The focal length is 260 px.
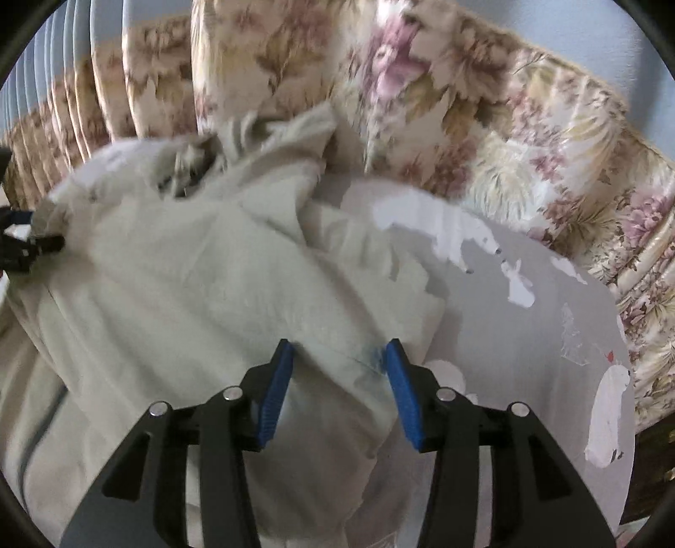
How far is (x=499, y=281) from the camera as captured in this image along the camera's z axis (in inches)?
8.32

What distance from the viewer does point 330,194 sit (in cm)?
25.7

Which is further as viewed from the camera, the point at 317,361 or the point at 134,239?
the point at 134,239

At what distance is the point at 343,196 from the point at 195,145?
6.70 inches

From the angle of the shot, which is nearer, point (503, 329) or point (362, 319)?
point (362, 319)

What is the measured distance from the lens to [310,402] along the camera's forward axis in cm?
11.0

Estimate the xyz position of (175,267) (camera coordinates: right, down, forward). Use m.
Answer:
(-0.100, -0.006, 0.137)

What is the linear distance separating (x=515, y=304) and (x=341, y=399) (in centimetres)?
18.4

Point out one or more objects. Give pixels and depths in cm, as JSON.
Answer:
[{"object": "grey sheet", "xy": [527, 337], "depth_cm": 17.6}, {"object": "sweatshirt", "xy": [189, 270], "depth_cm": 13.6}]

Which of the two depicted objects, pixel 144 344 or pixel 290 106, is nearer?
pixel 144 344

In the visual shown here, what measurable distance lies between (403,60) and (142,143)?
45.5cm

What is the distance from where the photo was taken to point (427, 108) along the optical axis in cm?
25.6

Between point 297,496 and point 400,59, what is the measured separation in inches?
14.71

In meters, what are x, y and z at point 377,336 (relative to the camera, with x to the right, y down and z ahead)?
(0.019, 0.029, 0.124)

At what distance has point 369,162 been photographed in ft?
1.100

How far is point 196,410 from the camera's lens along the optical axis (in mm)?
70

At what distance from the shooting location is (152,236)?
149 mm

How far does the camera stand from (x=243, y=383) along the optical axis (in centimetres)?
8.1
